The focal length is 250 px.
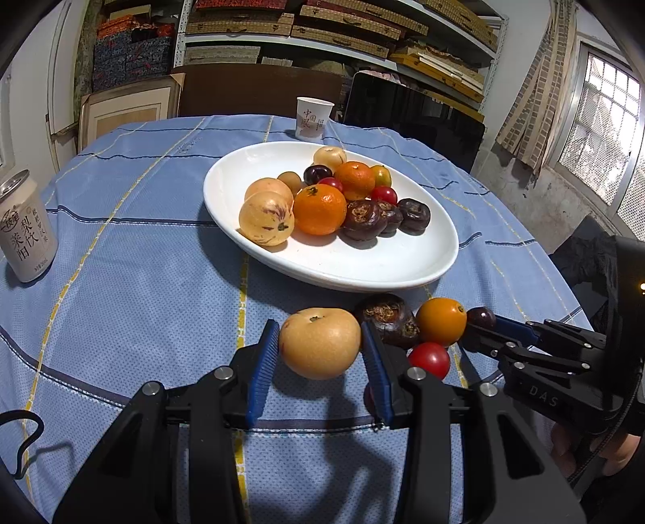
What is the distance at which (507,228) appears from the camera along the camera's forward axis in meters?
0.365

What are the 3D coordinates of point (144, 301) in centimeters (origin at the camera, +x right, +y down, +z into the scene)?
(-12.2, 2.5, 14.1)

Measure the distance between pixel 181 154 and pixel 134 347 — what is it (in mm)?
306

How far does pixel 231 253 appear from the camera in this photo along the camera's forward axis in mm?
190

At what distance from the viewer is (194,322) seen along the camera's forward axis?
0.465 ft

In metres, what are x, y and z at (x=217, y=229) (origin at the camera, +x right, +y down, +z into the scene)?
(-0.091, -0.032, 0.207)

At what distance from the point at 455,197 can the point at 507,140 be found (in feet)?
4.451

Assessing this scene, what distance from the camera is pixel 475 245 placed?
0.270 meters

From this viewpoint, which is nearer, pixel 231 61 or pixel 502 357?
pixel 502 357

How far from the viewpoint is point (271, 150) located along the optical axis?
11.15 inches

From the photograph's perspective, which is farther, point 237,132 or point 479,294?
point 237,132

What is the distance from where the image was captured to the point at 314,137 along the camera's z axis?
43.5 centimetres

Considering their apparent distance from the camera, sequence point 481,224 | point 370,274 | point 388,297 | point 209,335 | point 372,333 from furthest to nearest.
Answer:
point 481,224, point 370,274, point 388,297, point 209,335, point 372,333

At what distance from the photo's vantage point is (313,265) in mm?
186

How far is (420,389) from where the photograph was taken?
6.5 centimetres

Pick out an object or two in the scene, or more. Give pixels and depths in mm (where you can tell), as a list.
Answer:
- yellow-orange tomato (442, 321): 147 mm
- dark cherry (482, 317): 161 mm
- tan pear (321, 343): 103 mm
- dark water chestnut (389, 321)
- white drink can (26, 230)
- white oval plate (363, 270): 196 mm

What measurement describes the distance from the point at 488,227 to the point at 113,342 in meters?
0.493

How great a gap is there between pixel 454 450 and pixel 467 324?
0.317ft
